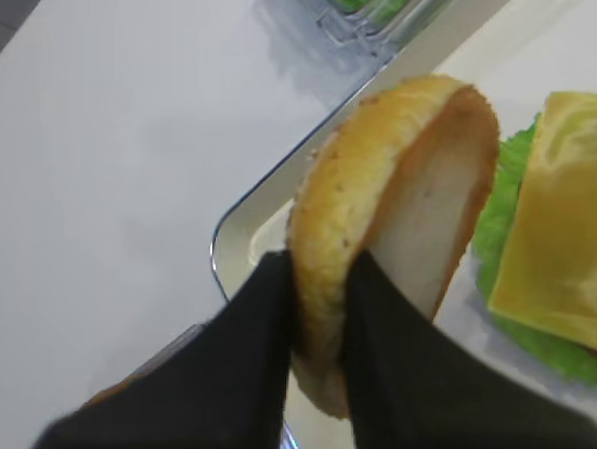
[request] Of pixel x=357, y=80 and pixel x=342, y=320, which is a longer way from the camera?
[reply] Pixel x=357, y=80 is the more distant one.
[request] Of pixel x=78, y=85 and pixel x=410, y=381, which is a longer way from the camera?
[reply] Pixel x=78, y=85 is the more distant one.
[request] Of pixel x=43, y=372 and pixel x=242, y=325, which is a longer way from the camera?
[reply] Pixel x=43, y=372 is the more distant one.
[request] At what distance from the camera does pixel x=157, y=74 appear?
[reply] Close to 0.415 metres.
